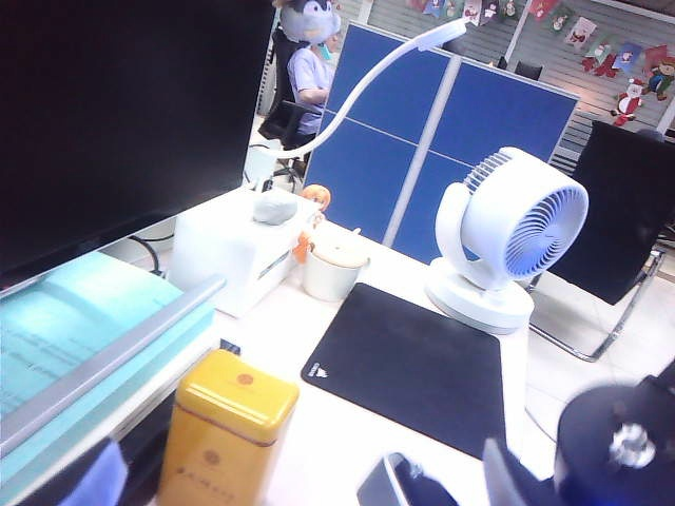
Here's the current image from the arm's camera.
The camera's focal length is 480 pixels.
Is the yellow tin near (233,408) positioned to the left or right of the gripper in this frame?
left
What's the approach distance from the fingertips to the yellow tin, in centimeters?
18.6
